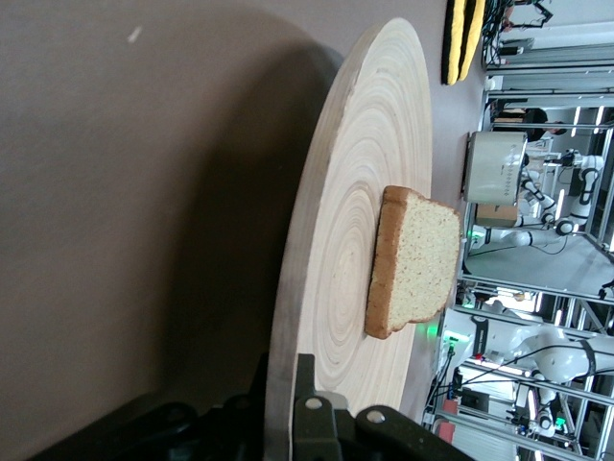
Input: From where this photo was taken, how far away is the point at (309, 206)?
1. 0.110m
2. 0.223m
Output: 1. 0.110m
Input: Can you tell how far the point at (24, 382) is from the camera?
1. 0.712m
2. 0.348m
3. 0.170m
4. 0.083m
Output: 4. 0.083m
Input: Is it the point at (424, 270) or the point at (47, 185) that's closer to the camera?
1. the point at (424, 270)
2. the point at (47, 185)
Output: 2. the point at (47, 185)
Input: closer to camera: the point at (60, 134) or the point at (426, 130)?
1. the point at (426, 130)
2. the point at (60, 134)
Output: 2. the point at (60, 134)
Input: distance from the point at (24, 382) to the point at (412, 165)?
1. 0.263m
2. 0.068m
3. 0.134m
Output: 1. 0.263m
